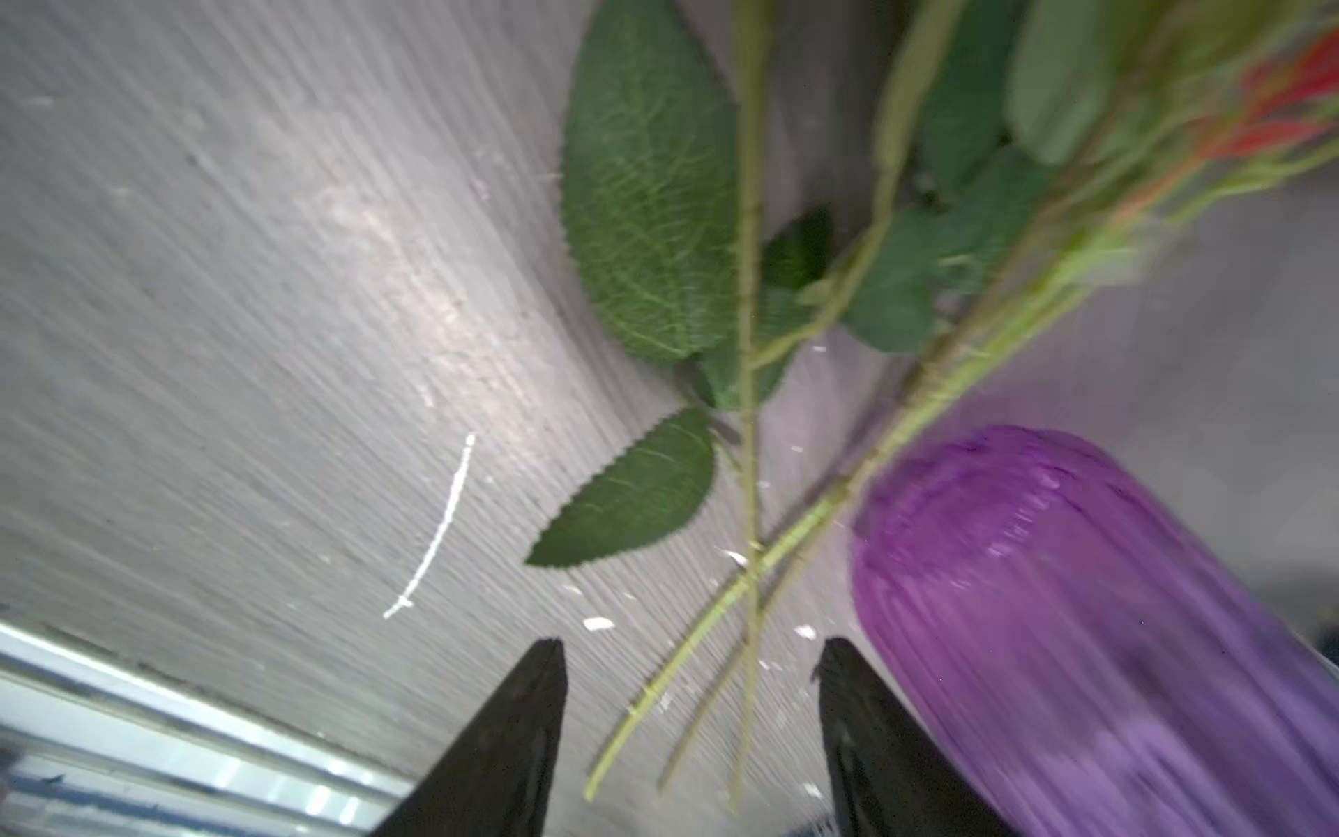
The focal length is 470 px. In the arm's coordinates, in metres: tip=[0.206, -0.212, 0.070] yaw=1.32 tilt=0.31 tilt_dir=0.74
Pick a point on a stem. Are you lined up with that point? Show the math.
Stem: pixel (750, 77)
Spot straight below the gripper: (629, 453)
Gap right in the image ≈ 0.031 m
Gap up in the image ≈ 0.090 m
Image right, in the arm's axes = (cos(yaw), sin(yaw)) = (cos(1.32), sin(1.32)) = (0.248, 0.969)
Image up, in the arm's axes = (-sin(yaw), cos(yaw)) = (-0.969, 0.248)
Move = gap right · image right + gap up · image up = 0.031 · (0.248, 0.969) + 0.090 · (-0.969, 0.248) = (-0.080, 0.052) m
Goal = tip + move = (0.206, -0.212) + (-0.080, 0.052) = (0.126, -0.160) m
Length of the move = √((-0.080)² + 0.052²) = 0.095 m
Lined up (within 0.02 m)? 0.095 ≥ 0.02, so no
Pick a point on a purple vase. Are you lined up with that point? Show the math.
Purple vase: pixel (1127, 704)
Spot straight below the gripper: (629, 453)
Gap right in the image ≈ 0.115 m
Gap up in the image ≈ -0.035 m
Image right, in the arm's axes = (cos(yaw), sin(yaw)) = (cos(1.32), sin(1.32)) = (0.248, 0.969)
Image up, in the arm's axes = (-sin(yaw), cos(yaw)) = (-0.969, 0.248)
Move = gap right · image right + gap up · image up = 0.115 · (0.248, 0.969) + (-0.035) · (-0.969, 0.248) = (0.062, 0.103) m
Goal = tip + move = (0.206, -0.212) + (0.062, 0.103) = (0.268, -0.109) m
Length of the move = √(0.062² + 0.103²) = 0.120 m
Lined up (within 0.02 m)? 0.120 ≥ 0.02, so no
